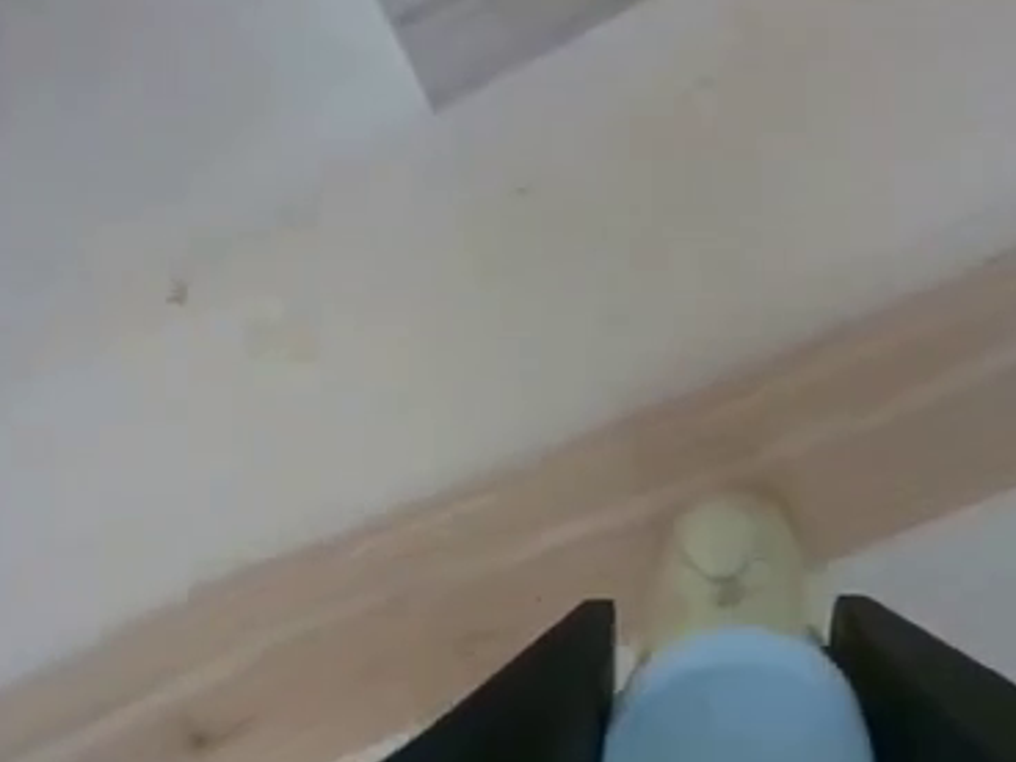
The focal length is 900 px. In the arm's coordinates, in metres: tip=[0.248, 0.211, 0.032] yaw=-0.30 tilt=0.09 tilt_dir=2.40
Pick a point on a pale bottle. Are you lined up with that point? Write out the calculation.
Pale bottle: pixel (733, 730)
Where the gripper would land: (724, 638)
Error right in the image ≈ 0.000 m
Error up in the image ≈ 0.004 m
Image right, in the arm's axes = (cos(yaw), sin(yaw)) = (cos(-0.30), sin(-0.30)) = (0.955, -0.296)
Image up, in the arm's axes = (-sin(yaw), cos(yaw)) = (0.296, 0.955)
Move = error right × image right + error up × image up = 0.000 × (0.955, -0.296) + 0.004 × (0.296, 0.955) = (0.001, 0.004) m
New position = tip + move = (0.248, 0.211) + (0.001, 0.004) = (0.249, 0.215) m
Length of the move = √(0.001² + 0.004²) = 0.004 m
Lined up (within 0.02 m)? 0.004 < 0.02, so yes
